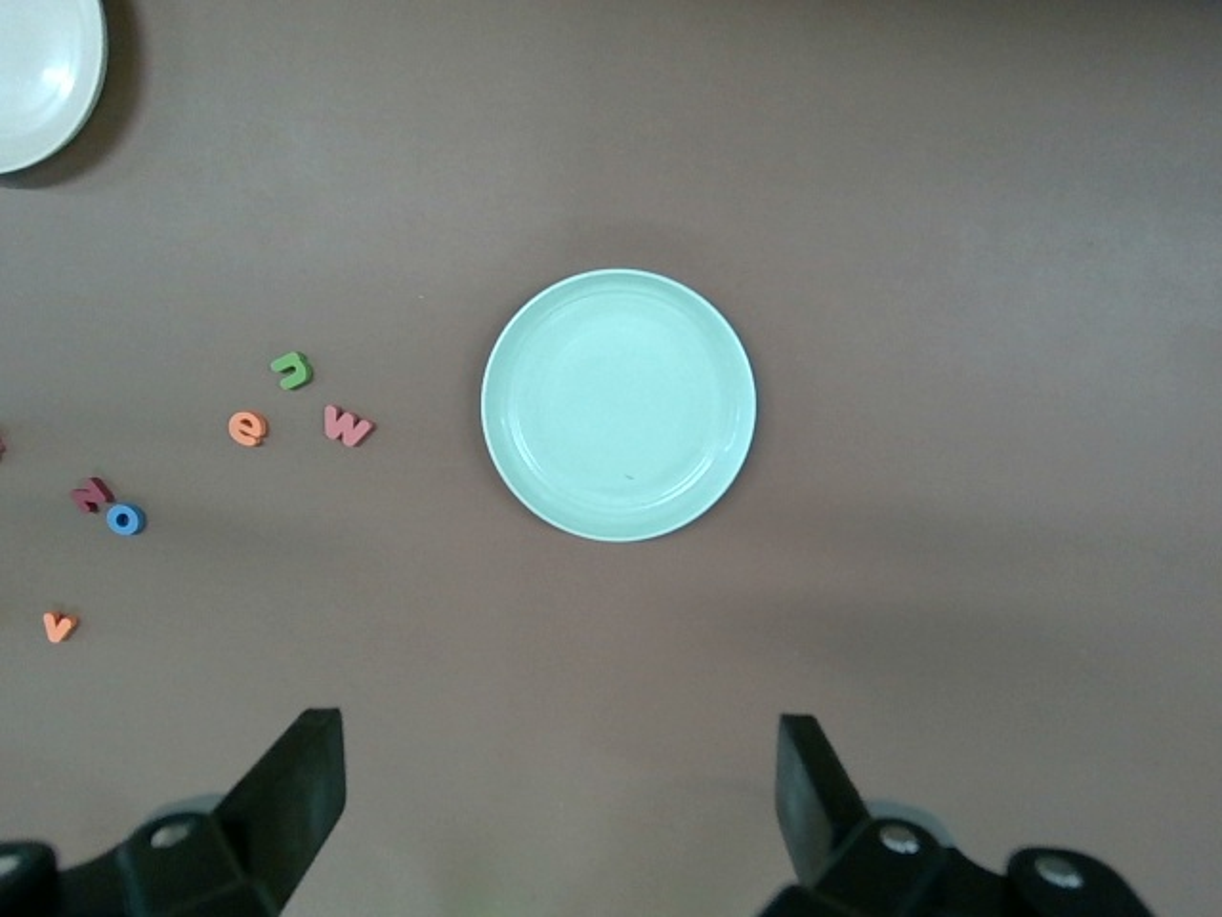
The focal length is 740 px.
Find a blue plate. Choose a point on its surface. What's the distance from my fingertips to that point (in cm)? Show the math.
Where the fingertips would meet: at (567, 730), depth ≈ 16.4 cm
Blue plate: at (617, 405), depth ≈ 55.7 cm
Forward = object depth - fingertip depth = 55.7 - 16.4 = 39.3 cm
Right of the fingertips ≈ 1.2 cm
Down from the fingertips ≈ -10.2 cm
Straight-line distance = √(forward² + right² + down²) = √(39.3² + 1.2² + (-10.2)²) = 40.6 cm
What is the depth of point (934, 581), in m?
0.578
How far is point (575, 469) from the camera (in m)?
0.566
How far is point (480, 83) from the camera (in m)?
0.519
